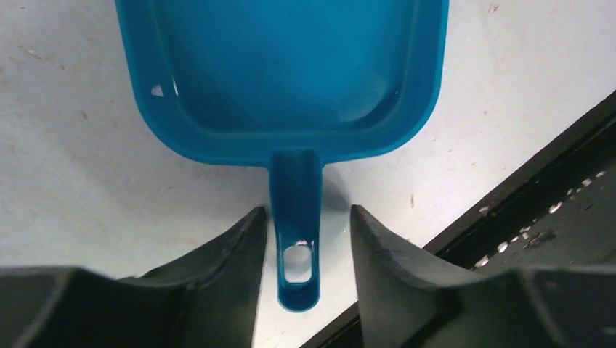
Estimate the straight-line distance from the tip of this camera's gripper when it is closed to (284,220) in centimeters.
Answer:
1.7

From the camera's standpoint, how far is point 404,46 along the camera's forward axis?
0.135m

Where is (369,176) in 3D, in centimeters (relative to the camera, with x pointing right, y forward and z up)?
(2.9, 15.2, -0.1)

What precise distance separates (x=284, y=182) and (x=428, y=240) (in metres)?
0.087

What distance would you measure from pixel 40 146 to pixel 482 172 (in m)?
0.207

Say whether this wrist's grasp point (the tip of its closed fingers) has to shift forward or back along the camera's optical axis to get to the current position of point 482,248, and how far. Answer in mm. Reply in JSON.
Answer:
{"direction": "forward", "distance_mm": 20}

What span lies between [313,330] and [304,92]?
12.9 centimetres

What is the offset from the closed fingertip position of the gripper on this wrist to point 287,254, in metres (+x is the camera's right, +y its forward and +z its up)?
(-0.009, -0.001, -0.020)

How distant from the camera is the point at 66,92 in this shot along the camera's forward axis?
13.1cm

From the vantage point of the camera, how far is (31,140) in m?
0.135

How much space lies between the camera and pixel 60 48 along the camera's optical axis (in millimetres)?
126

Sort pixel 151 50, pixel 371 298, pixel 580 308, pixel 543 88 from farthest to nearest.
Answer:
1. pixel 543 88
2. pixel 151 50
3. pixel 371 298
4. pixel 580 308

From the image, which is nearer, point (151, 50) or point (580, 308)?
point (580, 308)

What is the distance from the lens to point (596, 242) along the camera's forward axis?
169mm

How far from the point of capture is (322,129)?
14.3cm

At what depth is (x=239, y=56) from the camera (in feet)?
0.431

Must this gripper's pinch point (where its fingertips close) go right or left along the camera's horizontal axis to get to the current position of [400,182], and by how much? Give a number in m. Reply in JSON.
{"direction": "right", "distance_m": 0.046}

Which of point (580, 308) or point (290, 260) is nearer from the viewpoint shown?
point (580, 308)

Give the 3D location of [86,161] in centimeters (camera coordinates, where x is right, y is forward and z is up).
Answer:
(-10.0, 14.0, 0.6)

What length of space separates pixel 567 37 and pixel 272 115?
0.455 feet

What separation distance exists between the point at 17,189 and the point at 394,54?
0.180 meters

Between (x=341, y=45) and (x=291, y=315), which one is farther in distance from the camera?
(x=291, y=315)

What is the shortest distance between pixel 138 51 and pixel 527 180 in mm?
193

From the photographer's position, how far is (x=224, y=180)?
0.147 m

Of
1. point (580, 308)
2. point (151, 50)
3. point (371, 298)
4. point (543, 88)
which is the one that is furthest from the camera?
point (543, 88)

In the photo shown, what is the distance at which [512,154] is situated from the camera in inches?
6.09

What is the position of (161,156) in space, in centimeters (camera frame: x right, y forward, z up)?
(-6.7, 14.1, 0.9)
